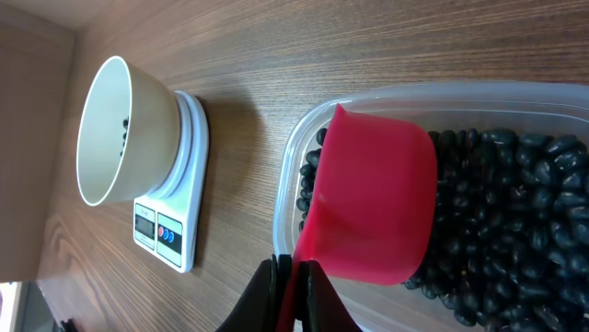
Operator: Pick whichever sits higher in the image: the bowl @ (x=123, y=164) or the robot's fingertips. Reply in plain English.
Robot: The bowl @ (x=123, y=164) is higher in the image.
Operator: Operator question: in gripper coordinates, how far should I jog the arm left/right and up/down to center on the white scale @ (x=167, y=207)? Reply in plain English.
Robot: It's 15.8cm to the left and 13.3cm down in the gripper's frame.
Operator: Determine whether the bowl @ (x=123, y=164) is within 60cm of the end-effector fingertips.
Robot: yep
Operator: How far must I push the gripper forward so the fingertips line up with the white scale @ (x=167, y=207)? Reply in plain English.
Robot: 24.5cm or so.
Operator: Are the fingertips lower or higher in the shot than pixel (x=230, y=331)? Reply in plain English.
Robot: The fingertips are higher in the shot.
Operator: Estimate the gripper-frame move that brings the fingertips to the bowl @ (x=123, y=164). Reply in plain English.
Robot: Measured from the fingertips in gripper coordinates, the bowl @ (x=123, y=164) lies 16.0cm to the left, 4.5cm down and 18.4cm forward.
